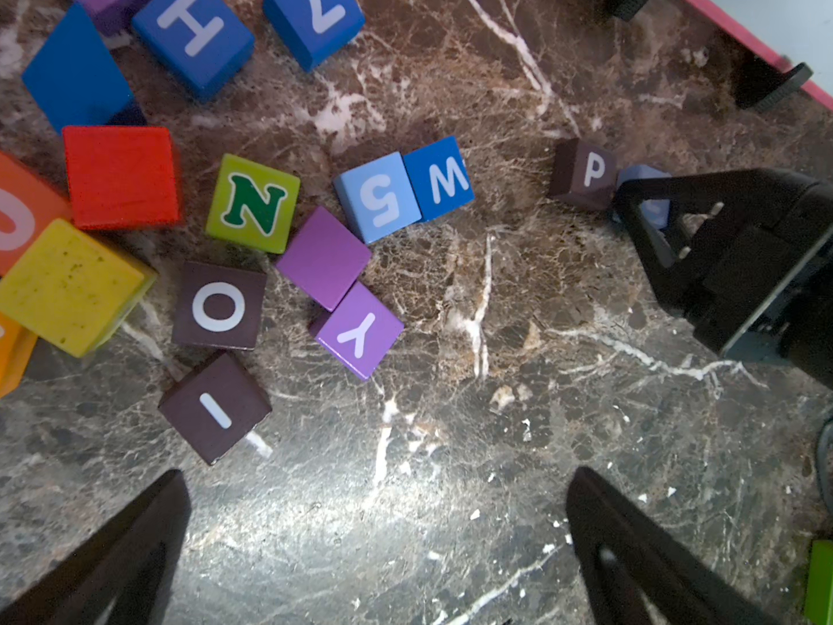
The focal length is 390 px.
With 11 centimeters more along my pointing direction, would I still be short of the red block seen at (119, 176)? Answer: no
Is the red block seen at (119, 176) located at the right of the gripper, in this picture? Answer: no
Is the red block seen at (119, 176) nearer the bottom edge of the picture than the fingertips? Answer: no
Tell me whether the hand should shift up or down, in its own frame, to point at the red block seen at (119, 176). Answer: up
